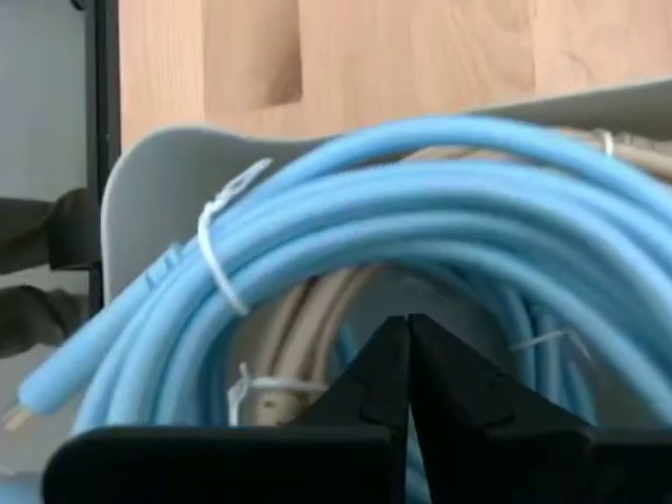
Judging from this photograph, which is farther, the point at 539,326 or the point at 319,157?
the point at 539,326

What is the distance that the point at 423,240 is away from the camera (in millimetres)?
86

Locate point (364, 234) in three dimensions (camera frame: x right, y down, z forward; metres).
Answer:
(0.005, -0.003, 0.085)

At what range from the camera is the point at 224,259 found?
0.088 metres

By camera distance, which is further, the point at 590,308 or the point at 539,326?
the point at 539,326

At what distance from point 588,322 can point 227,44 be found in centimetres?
19.0

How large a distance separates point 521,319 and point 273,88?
0.470 feet

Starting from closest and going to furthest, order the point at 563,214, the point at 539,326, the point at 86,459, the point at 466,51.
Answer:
the point at 86,459 → the point at 563,214 → the point at 539,326 → the point at 466,51

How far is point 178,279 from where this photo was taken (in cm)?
8.9

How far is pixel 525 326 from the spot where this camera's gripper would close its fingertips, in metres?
0.033

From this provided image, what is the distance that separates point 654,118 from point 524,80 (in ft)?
0.214

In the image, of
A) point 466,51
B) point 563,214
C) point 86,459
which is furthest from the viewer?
point 466,51

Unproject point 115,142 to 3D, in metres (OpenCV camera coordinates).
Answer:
(-0.105, -0.052, 0.221)

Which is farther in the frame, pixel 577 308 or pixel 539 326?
pixel 539 326

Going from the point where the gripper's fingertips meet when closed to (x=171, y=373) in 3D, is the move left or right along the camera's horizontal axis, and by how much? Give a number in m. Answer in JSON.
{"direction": "left", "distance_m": 0.048}

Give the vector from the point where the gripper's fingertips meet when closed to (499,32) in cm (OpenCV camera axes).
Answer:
(4.7, -10.4, 6.3)

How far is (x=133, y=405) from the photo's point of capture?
0.085 m

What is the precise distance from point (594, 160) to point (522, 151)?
12mm

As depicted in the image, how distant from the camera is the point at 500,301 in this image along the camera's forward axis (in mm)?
112

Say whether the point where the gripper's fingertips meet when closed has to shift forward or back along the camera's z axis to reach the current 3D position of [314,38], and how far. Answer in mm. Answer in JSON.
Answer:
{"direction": "forward", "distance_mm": 85}

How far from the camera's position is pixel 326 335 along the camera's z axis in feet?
0.323

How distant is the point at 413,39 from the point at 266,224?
13.2 centimetres

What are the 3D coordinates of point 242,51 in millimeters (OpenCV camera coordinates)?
(-41, -89, 203)

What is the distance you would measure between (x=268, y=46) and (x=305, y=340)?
151 millimetres

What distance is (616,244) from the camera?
72 mm

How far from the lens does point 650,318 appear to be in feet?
0.235

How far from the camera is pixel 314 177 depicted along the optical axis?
92 mm
